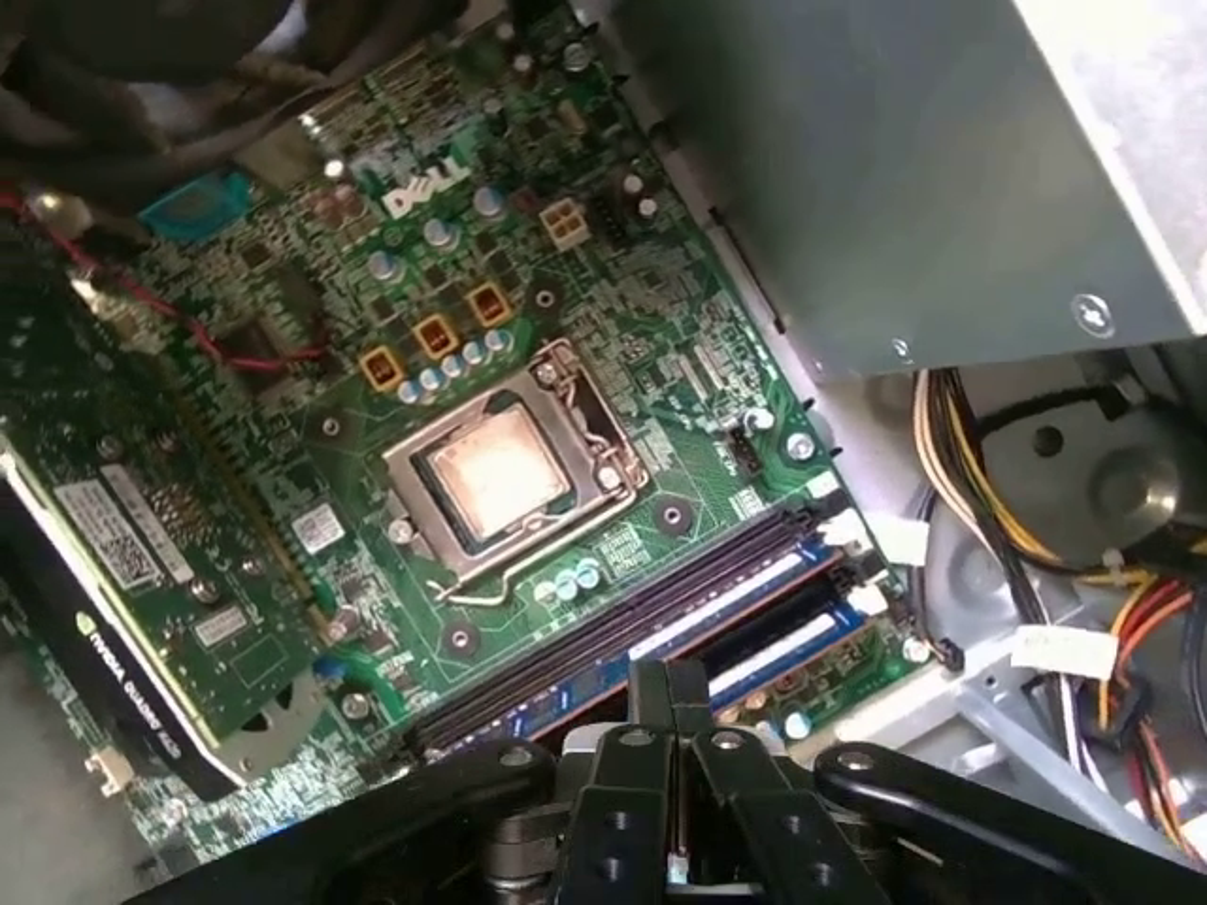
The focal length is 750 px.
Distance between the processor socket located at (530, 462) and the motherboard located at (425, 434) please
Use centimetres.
About 3 centimetres.

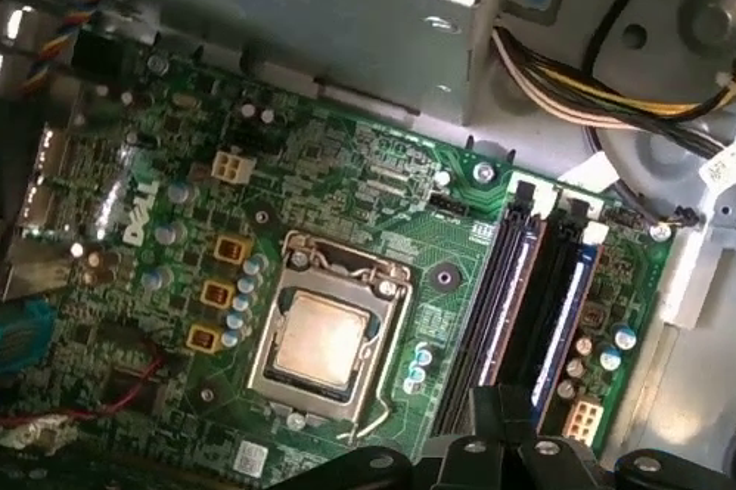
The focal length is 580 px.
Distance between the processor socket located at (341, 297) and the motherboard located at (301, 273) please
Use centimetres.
About 2 centimetres.

